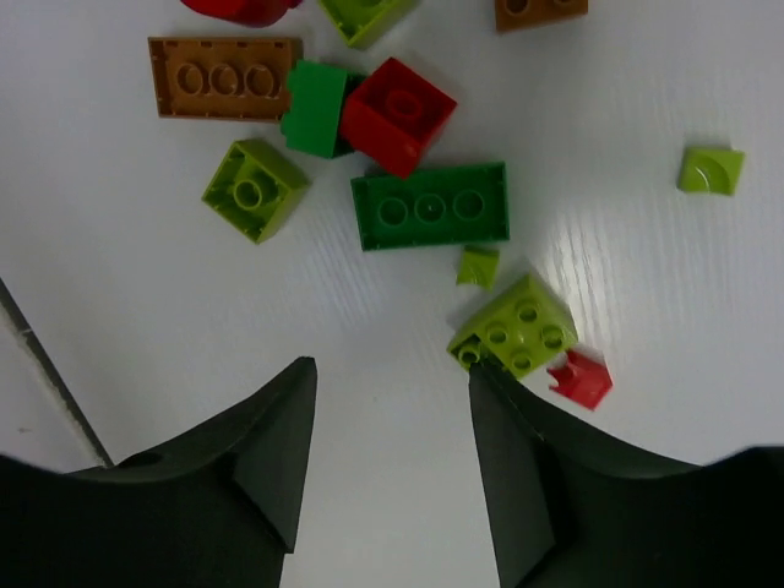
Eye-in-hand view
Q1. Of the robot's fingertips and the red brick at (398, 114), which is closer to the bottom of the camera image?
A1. the robot's fingertips

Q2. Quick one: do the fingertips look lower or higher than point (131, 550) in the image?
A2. higher

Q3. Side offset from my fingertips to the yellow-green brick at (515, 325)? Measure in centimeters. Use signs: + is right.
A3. 5

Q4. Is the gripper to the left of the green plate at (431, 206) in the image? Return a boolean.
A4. true

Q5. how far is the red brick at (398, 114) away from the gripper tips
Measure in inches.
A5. 4

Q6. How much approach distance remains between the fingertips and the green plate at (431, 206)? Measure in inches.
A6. 3

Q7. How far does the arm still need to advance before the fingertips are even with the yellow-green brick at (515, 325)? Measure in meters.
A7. 0.04

